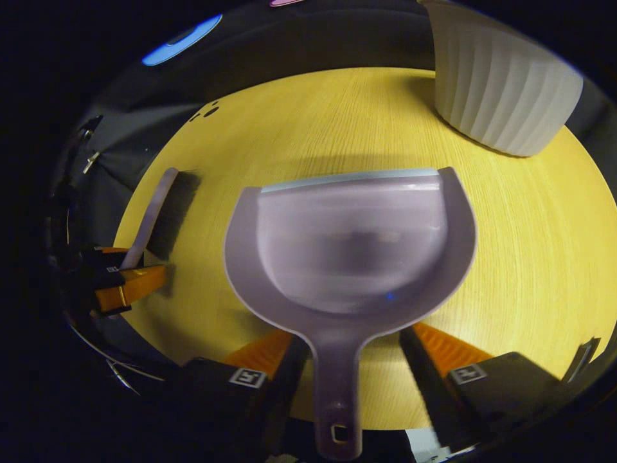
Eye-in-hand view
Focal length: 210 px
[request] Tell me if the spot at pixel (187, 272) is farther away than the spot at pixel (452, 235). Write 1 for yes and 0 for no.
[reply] 1
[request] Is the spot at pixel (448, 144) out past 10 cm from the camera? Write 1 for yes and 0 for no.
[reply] 1
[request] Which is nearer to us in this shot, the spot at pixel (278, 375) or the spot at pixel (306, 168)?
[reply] the spot at pixel (278, 375)
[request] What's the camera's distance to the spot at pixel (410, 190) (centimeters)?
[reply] 14.6 cm
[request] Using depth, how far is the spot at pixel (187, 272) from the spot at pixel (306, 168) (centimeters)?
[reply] 18.9 cm
